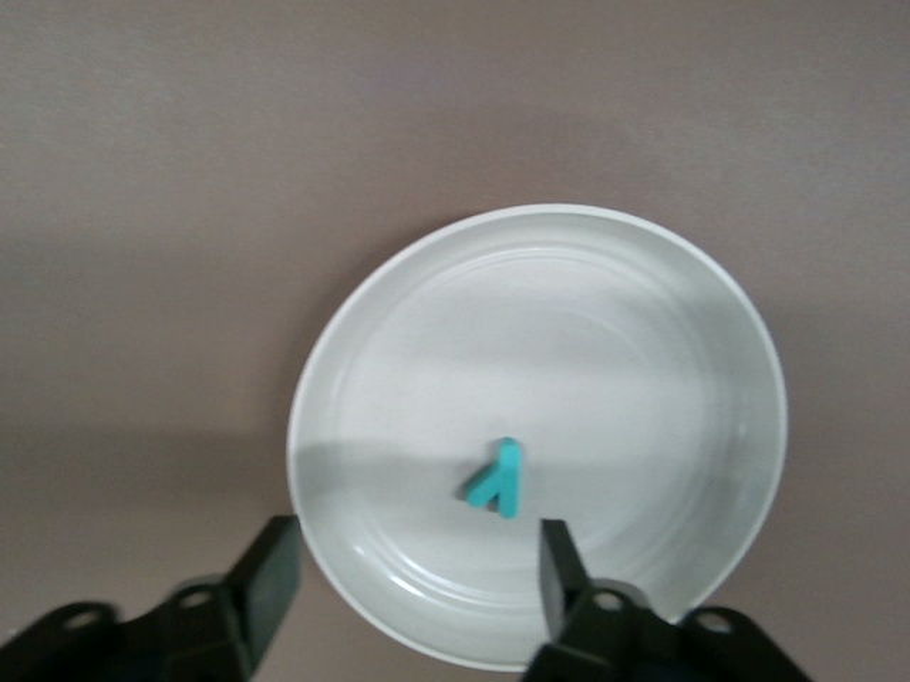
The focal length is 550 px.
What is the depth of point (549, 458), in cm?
23.6
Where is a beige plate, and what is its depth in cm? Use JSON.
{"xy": [710, 357], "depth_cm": 22.2}
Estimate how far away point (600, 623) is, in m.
0.105
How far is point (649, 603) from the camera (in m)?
0.239
